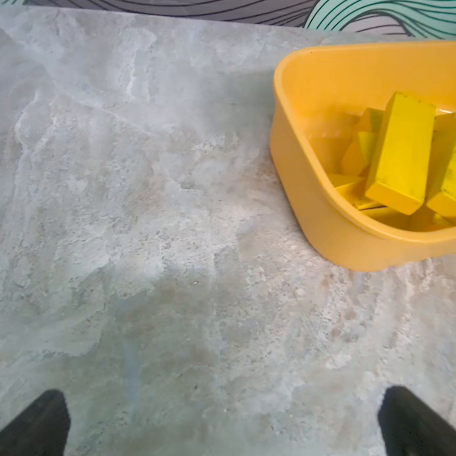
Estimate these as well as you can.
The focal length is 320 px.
TCP to the yellow brick at (398, 170) along tool axis = 117 millimetres
the yellow brick at (398, 170) lateral side = right
EE vertical move in image to aim at the yellow brick at (398, 170) = up
